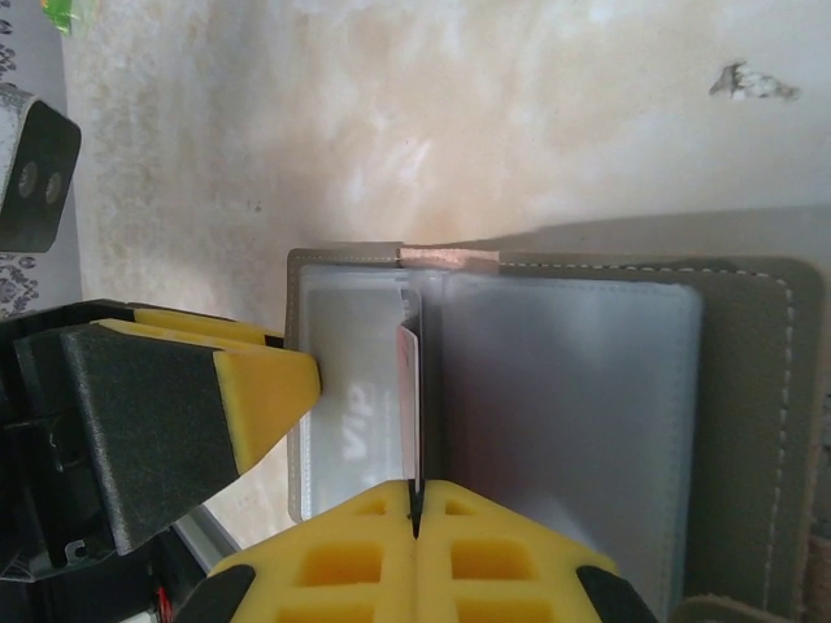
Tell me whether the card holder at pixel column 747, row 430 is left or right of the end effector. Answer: right
